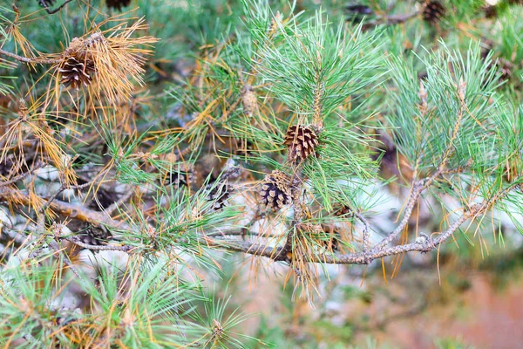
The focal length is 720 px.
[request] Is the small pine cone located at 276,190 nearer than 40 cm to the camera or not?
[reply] No
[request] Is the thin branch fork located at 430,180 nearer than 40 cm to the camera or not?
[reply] No
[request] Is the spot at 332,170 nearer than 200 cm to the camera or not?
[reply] Yes
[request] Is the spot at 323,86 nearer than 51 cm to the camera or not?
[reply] No
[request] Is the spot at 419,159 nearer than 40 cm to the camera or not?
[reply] No
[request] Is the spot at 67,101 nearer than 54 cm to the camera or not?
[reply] No
